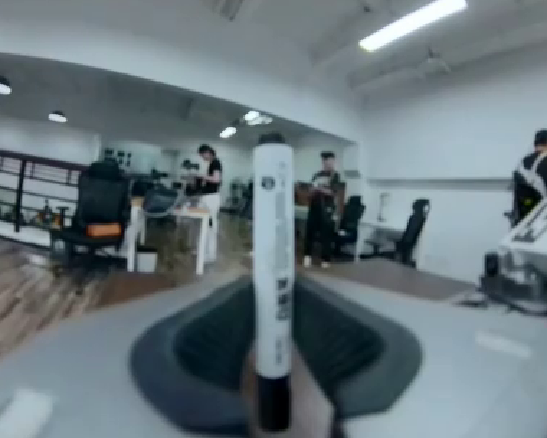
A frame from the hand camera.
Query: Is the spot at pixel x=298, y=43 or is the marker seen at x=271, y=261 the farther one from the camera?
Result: It's the spot at pixel x=298, y=43.
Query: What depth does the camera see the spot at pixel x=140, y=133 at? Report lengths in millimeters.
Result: Its depth is about 5060 mm.
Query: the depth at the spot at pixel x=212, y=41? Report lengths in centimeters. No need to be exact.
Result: 209 cm.
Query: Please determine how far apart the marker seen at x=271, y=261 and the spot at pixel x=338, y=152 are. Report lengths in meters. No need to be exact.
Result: 4.58 m or so.
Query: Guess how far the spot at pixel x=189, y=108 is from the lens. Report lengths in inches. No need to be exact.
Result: 196 in, roughly.
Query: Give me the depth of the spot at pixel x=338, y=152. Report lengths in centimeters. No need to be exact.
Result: That's 425 cm.
